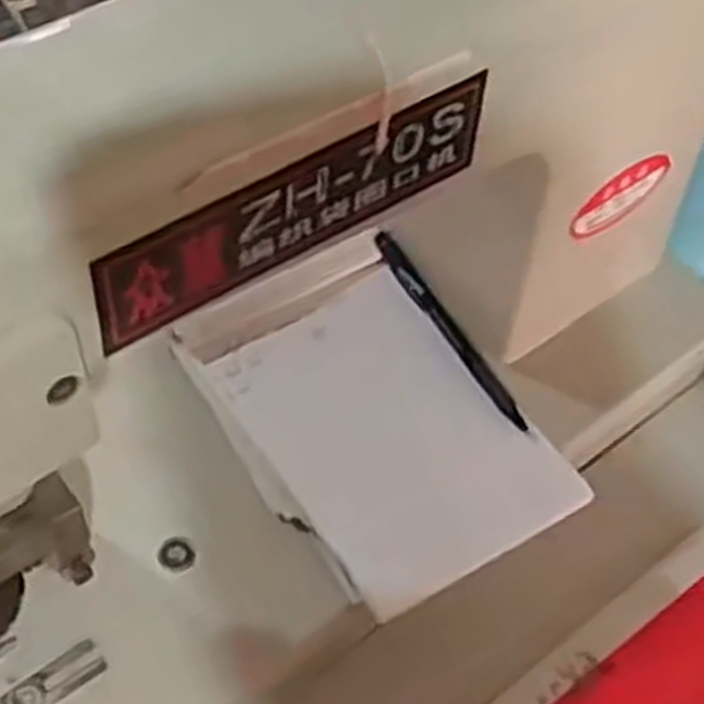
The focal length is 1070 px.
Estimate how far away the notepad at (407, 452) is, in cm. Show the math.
Edges: (257, 285), (483, 567)
Physical span ≈ 18.5 cm
Apparent span = √((483 - 257)² + (567 - 285)²) = 361 px
Depth = focal length · physical span / apparent span = 1070 · 18.5 / 361 = 54.8 cm
